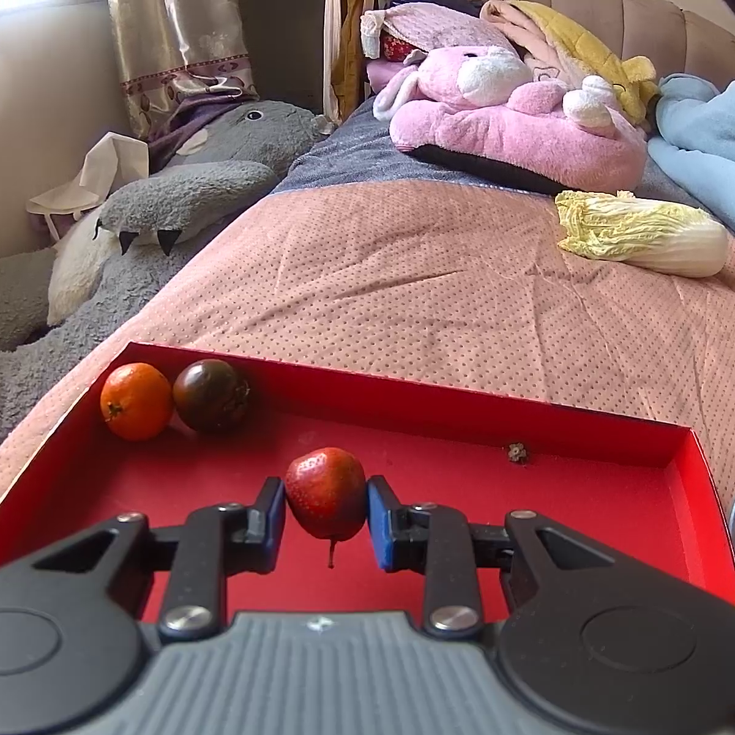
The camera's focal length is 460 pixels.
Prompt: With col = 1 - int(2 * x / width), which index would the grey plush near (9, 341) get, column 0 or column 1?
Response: Column 1

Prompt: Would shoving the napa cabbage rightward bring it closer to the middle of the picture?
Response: No

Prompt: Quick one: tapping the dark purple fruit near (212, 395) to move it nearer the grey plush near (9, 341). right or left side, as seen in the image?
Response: Right

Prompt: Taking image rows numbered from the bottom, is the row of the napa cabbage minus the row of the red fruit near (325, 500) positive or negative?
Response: Positive

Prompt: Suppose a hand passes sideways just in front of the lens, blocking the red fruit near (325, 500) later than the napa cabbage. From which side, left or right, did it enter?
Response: Right

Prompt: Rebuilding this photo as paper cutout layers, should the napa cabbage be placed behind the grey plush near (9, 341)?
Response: No

